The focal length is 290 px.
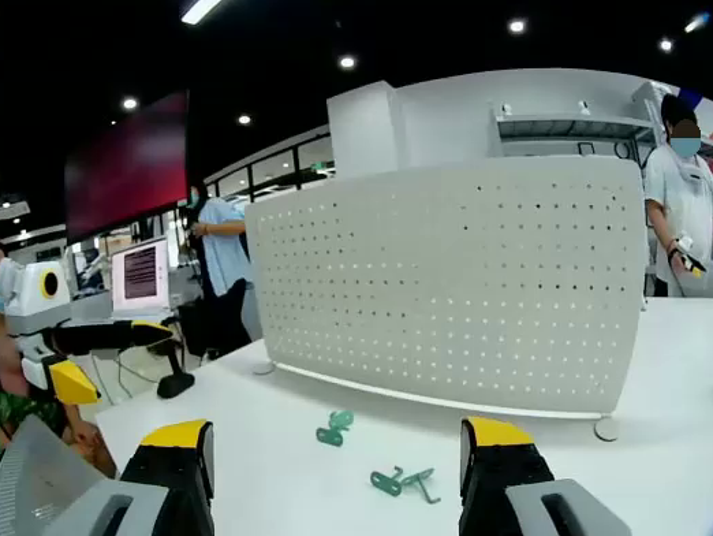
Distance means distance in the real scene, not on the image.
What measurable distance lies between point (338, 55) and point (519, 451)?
11.114ft

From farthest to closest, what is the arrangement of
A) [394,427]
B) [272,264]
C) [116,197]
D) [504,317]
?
[116,197] → [272,264] → [394,427] → [504,317]

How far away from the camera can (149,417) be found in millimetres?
393

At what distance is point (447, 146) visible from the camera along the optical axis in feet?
8.464

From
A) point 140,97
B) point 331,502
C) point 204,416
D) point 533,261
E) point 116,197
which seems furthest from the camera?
point 140,97

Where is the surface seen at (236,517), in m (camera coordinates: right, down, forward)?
(-0.131, 0.281, 0.214)

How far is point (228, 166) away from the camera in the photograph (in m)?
4.683

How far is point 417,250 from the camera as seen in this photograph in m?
0.411

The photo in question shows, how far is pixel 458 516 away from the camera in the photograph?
206 mm

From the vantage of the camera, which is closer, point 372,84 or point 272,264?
point 272,264

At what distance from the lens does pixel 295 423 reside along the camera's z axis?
0.409 meters

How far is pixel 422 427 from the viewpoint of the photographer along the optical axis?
0.376 meters

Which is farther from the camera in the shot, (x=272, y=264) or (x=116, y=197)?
(x=116, y=197)

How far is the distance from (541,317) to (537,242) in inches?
3.96

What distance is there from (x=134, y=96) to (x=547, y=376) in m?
3.851

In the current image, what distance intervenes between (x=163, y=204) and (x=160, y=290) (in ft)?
0.901

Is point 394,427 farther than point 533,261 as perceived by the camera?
Yes

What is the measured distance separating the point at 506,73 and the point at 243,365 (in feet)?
10.501

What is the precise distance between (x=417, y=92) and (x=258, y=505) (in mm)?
3293

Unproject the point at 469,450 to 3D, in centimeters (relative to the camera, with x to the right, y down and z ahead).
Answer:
(4.2, 6.4, 8.3)

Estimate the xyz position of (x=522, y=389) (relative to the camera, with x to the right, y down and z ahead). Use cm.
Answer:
(25.3, 17.4, 35.3)

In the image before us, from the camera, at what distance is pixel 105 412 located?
38.0 cm

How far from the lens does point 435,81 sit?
98.28 inches
